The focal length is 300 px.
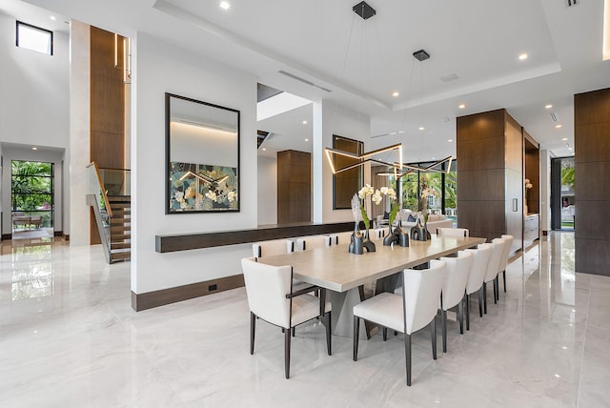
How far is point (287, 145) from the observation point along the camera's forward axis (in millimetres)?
11008

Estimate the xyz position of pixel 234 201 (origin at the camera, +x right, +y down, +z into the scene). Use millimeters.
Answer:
(-1025, -35, 4457)

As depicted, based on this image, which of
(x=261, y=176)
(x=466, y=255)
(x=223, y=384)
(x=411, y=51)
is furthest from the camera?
(x=261, y=176)

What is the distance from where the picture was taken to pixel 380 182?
1580cm

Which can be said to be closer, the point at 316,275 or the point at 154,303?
the point at 316,275

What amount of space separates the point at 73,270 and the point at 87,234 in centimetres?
367

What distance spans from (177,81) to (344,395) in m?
3.87

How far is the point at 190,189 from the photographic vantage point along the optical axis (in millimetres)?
3988

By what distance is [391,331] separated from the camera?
298 cm

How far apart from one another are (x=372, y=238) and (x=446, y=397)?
9.42 ft

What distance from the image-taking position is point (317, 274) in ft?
7.69

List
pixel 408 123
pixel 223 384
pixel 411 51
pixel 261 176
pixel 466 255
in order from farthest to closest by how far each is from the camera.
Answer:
pixel 261 176 > pixel 408 123 > pixel 411 51 > pixel 466 255 > pixel 223 384

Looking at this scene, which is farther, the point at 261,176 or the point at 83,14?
the point at 261,176

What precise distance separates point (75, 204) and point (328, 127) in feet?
25.0

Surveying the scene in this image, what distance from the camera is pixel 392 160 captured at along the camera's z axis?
14.5m

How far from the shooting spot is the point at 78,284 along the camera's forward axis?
4.68 m

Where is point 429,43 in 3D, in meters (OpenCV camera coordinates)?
(1.66, -2.14, 4.07)

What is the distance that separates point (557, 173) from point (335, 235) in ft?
43.7

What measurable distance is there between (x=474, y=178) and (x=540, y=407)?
18.8 feet

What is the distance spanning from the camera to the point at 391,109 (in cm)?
661

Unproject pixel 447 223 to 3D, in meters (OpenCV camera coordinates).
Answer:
(3.60, 0.49, 7.71)

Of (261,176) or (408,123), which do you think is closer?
(408,123)

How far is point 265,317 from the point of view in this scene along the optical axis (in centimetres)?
238
